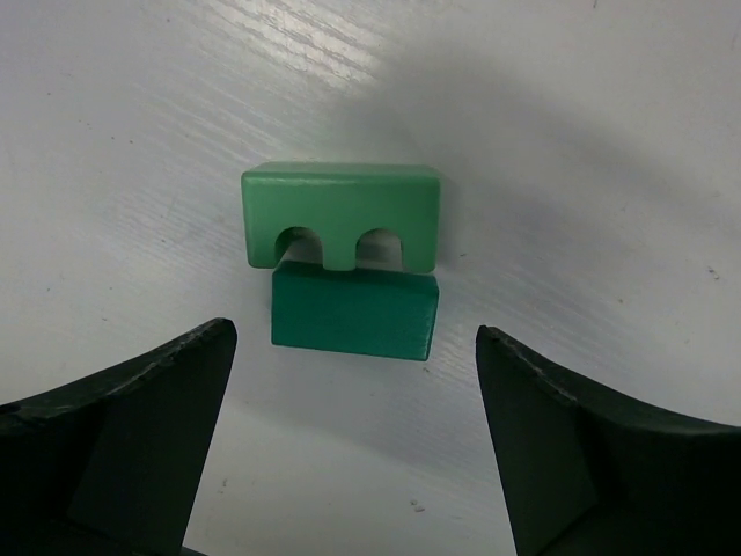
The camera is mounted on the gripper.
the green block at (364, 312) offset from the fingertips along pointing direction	14 mm
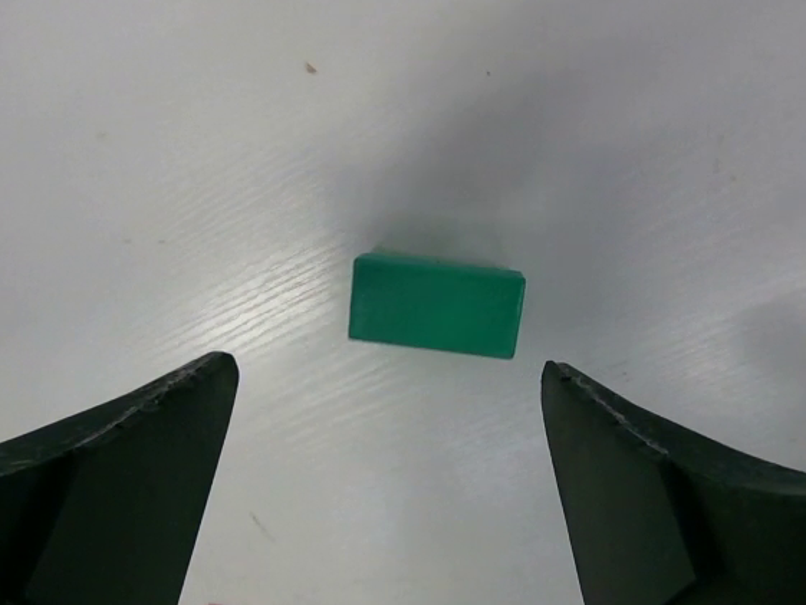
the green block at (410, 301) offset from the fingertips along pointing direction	43 mm
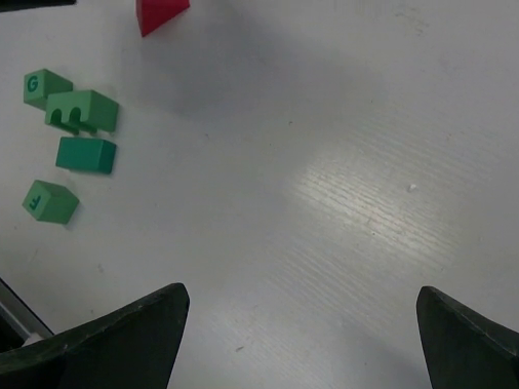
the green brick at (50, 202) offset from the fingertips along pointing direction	183 mm
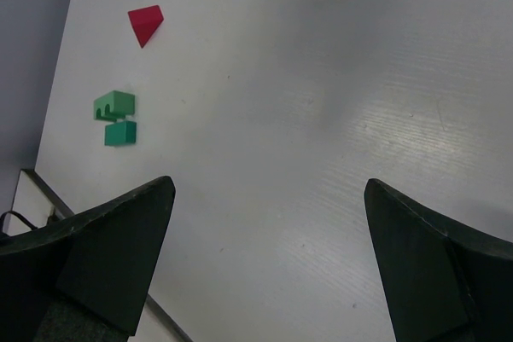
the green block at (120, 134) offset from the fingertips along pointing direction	217 mm
